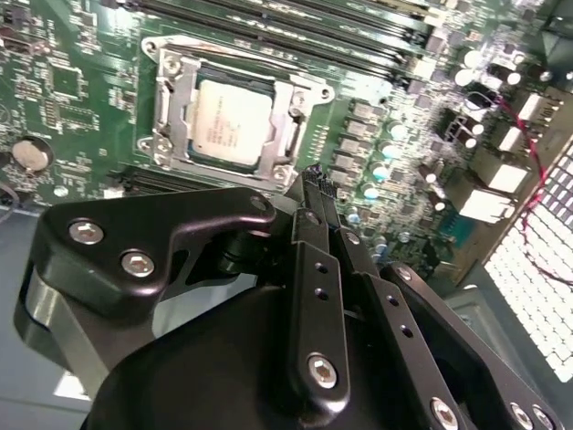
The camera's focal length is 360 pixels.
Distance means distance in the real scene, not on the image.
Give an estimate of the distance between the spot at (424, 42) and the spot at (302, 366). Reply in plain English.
I get 6.5 in.

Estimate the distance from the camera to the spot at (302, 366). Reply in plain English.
That's 2.5 in.

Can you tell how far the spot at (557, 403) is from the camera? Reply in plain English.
5.9 in from the camera.

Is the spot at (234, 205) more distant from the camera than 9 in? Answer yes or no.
no

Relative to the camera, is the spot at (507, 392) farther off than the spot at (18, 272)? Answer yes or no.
no

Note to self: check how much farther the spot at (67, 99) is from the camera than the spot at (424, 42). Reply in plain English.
Approximately 1.2 in.

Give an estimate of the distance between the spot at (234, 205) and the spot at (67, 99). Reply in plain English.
Approximately 6.2 in.

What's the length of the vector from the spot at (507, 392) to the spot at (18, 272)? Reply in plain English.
Close to 9.0 in.

